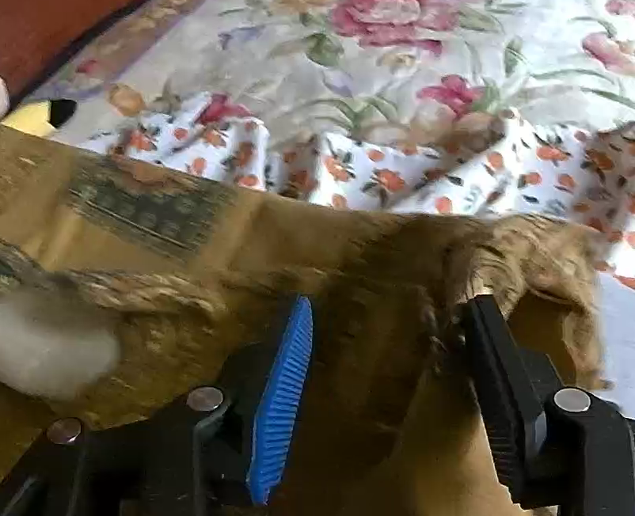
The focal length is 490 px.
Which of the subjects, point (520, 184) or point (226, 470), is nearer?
point (226, 470)

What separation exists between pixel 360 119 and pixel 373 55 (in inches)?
7.14

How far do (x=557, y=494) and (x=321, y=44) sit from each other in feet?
2.95

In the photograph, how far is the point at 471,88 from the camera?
0.72 m

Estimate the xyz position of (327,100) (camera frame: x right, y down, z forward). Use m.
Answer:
(0.013, -0.246, 0.751)

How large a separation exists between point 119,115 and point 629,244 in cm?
77.6

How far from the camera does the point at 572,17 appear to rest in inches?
31.79

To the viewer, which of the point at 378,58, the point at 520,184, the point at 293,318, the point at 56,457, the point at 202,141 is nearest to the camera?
the point at 56,457

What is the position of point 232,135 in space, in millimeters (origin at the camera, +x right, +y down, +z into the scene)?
(-126, -173, 693)

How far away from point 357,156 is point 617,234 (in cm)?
34.9

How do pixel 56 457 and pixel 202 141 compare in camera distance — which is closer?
pixel 56 457

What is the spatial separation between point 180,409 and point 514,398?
0.187ft

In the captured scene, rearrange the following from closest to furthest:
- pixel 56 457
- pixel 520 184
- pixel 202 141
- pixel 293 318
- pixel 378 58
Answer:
pixel 56 457 < pixel 293 318 < pixel 520 184 < pixel 202 141 < pixel 378 58

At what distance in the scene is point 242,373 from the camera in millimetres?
92

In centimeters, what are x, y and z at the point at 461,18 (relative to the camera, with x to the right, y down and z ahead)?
(27.6, -46.6, 85.2)

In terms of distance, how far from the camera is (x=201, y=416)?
7.9 centimetres

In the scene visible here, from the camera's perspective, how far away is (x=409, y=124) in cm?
69.2

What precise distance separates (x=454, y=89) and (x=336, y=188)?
286mm

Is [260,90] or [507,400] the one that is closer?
[507,400]

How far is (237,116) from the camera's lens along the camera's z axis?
29.29 inches

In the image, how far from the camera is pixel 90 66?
33.41 inches

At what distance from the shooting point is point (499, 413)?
8.0 centimetres

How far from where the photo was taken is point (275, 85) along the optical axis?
79.5cm
